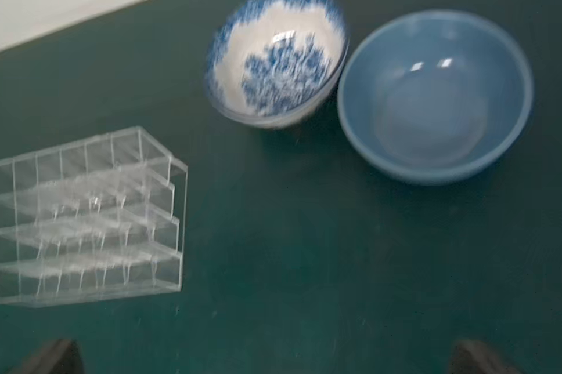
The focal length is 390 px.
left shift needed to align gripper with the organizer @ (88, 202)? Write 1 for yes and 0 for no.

1

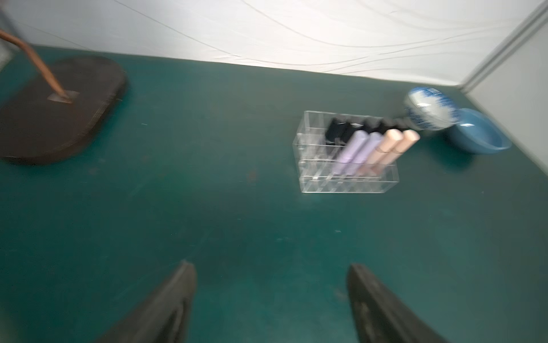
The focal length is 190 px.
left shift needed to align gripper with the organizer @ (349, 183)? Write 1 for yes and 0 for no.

0

